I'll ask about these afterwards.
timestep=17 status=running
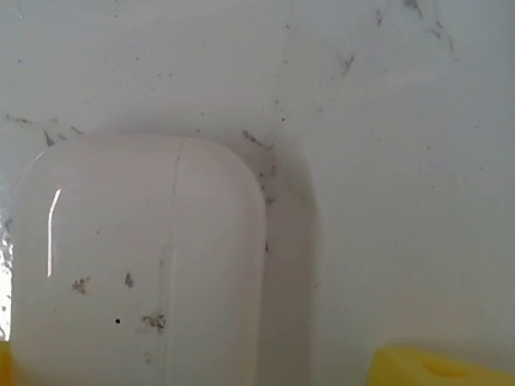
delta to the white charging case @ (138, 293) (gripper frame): left: 0.009 m, up: 0.023 m and back: 0.007 m
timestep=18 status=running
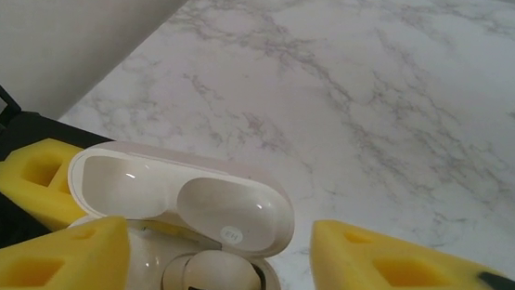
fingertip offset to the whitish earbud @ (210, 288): left: 0.002 m, down: 0.006 m and back: 0.011 m
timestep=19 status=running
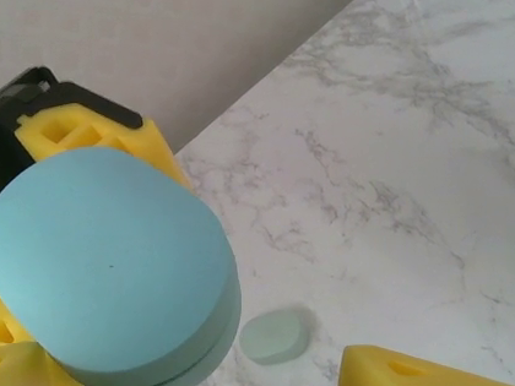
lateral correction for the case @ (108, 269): left
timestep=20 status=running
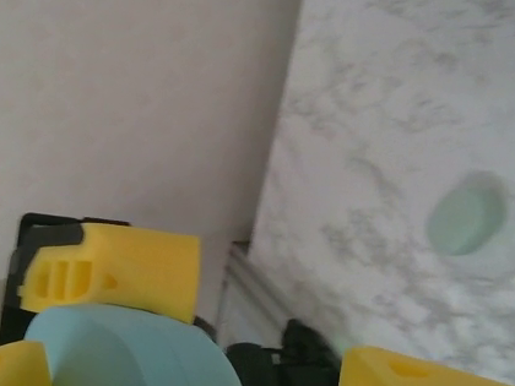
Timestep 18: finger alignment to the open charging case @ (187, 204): left: 0.008 m and up: 0.006 m
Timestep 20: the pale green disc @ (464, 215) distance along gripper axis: 0.274 m
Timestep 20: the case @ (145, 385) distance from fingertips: 0.018 m
